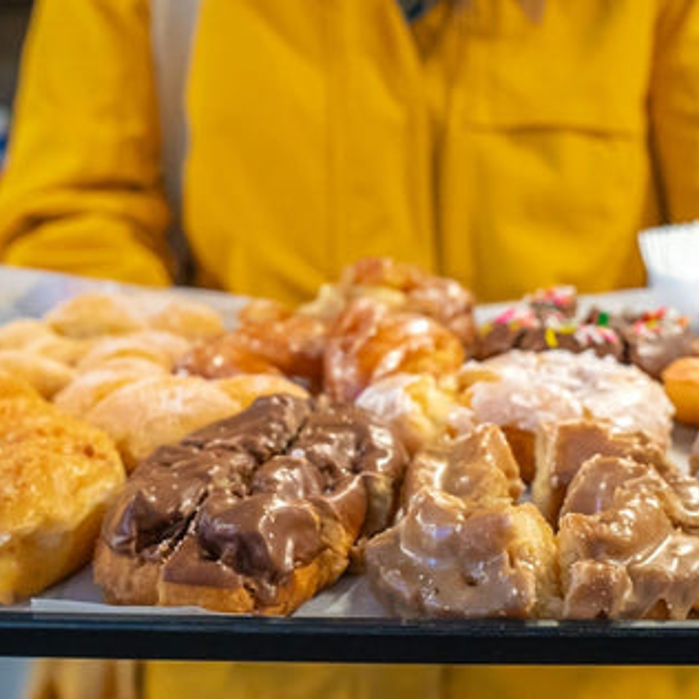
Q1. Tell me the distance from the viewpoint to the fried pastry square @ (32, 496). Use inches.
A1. 24.3 inches.

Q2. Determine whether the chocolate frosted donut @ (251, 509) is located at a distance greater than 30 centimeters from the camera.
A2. Yep.

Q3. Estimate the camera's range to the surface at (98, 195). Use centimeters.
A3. 95.0 centimeters.

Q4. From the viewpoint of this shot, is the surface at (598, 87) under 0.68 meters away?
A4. Nope.

